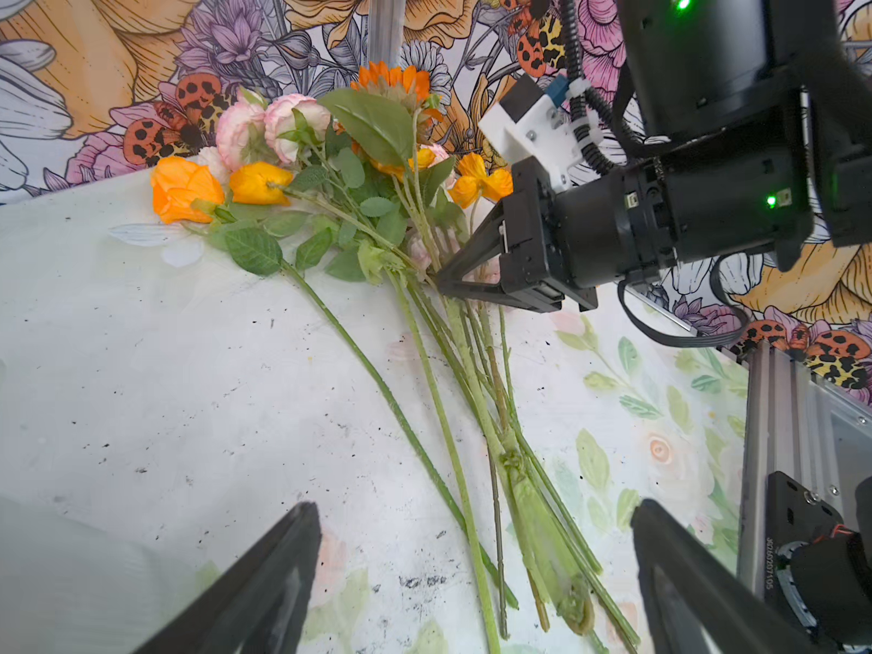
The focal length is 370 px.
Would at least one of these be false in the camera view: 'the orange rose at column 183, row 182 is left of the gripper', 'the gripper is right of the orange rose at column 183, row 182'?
No
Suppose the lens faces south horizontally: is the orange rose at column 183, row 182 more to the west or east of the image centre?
East
